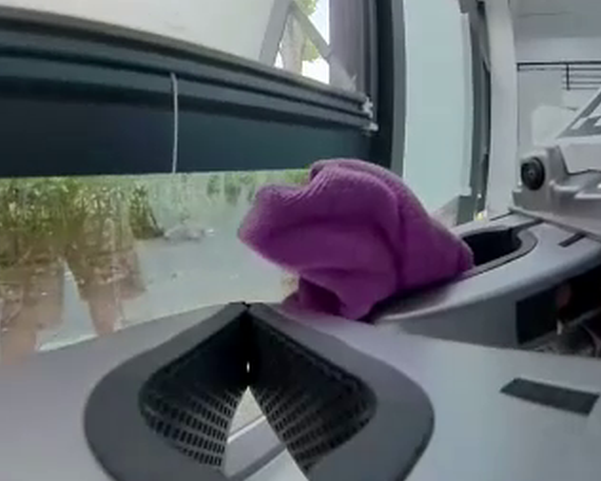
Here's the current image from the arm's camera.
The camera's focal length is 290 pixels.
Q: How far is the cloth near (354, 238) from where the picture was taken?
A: Around 110 mm.
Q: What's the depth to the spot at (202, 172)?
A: Around 268 mm.
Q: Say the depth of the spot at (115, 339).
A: Around 79 mm.
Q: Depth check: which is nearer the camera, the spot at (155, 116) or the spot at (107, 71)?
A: The spot at (107, 71).
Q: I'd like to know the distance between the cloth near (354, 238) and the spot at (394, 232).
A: Around 21 mm.
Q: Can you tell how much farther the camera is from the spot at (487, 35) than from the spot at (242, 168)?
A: Around 1850 mm.
